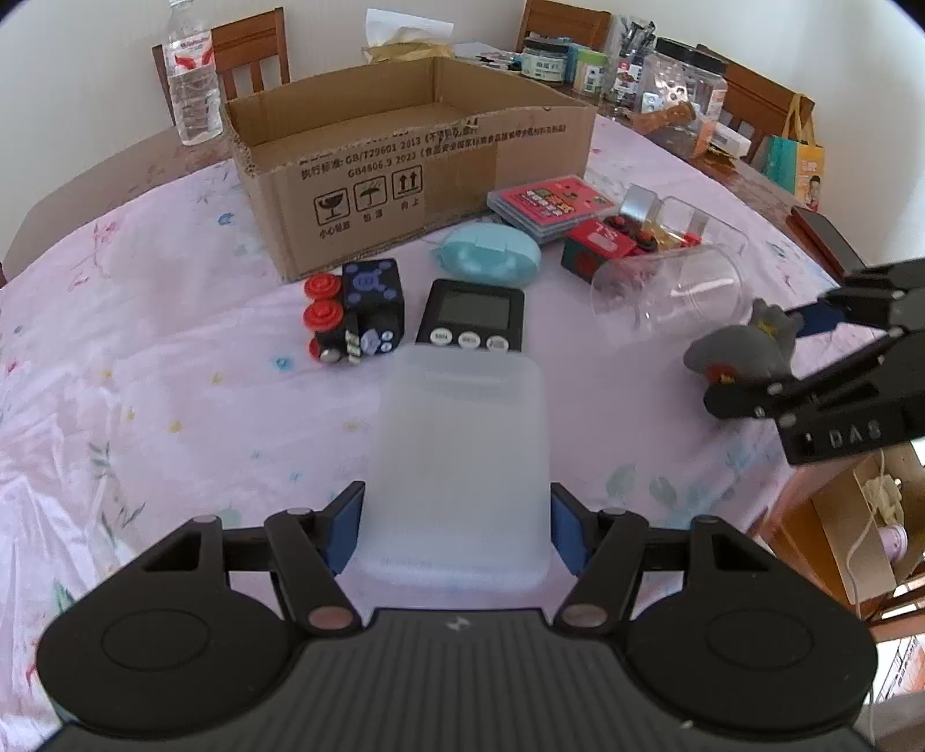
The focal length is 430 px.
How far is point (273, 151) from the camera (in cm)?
34.3
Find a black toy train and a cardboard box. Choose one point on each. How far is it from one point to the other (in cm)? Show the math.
Black toy train: at (354, 317), depth ≈ 19.6 cm
Cardboard box: at (351, 163), depth ≈ 20.4 cm
Difference across the image ≈ 8.8 cm
Depth difference = 20.4 − 19.6 = 0.8 cm
Total distance = √(difference across the image² + depth difference²) = √(8.8² + 0.8²) = 8.8 cm
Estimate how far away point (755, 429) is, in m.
0.193
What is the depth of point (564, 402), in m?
0.200
